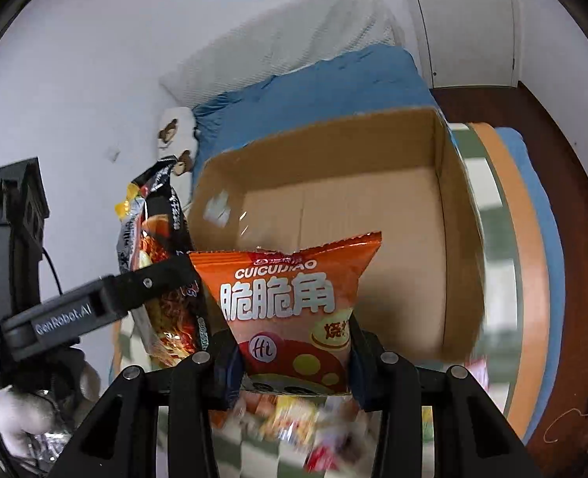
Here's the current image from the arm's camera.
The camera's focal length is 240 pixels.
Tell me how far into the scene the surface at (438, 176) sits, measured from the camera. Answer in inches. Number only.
10.4
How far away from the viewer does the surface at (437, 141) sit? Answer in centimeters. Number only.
23.0
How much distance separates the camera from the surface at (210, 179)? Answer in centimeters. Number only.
34.9
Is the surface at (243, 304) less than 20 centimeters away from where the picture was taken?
Yes
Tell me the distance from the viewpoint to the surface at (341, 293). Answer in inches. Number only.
3.1
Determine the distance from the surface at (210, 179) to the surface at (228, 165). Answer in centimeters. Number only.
3.4
